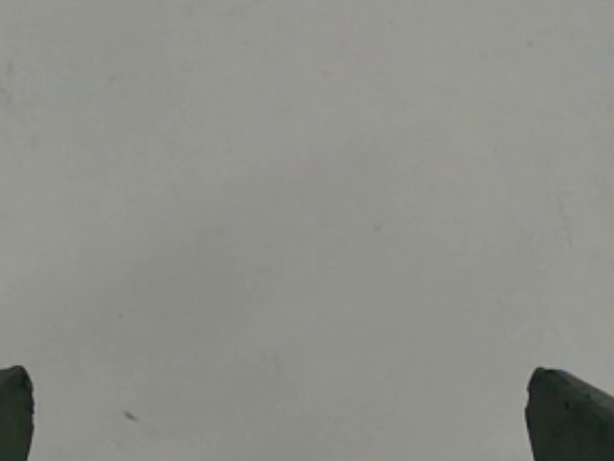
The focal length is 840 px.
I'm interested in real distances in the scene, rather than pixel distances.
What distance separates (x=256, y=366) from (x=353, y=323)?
0.148 feet

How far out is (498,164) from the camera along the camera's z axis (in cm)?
35.9

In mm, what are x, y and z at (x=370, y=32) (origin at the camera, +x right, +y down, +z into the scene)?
(30, -92, 399)

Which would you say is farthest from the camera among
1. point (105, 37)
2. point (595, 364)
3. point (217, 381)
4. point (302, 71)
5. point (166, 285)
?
point (105, 37)

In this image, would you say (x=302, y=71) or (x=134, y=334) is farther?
(x=302, y=71)

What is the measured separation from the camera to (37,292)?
390mm

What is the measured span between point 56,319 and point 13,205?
0.224 feet

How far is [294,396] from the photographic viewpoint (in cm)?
34.2

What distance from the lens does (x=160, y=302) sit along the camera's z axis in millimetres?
373

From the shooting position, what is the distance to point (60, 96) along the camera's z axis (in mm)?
430

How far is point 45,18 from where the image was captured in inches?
17.82

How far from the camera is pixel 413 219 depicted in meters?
0.36

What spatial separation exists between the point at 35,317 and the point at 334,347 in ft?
0.47

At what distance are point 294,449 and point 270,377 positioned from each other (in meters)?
0.03

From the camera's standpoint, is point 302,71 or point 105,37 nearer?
point 302,71

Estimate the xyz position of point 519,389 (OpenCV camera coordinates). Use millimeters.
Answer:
(82, 62, 322)

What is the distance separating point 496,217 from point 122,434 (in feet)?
0.60

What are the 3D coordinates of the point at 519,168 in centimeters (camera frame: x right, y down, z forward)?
(8.9, -2.5, 35.6)

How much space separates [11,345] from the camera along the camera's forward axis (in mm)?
383

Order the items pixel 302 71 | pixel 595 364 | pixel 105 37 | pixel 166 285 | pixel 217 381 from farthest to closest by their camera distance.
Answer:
pixel 105 37 > pixel 302 71 > pixel 166 285 > pixel 217 381 > pixel 595 364

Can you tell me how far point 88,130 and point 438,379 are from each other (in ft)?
0.70

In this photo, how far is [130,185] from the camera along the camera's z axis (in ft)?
1.31

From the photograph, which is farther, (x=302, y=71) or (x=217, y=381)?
(x=302, y=71)
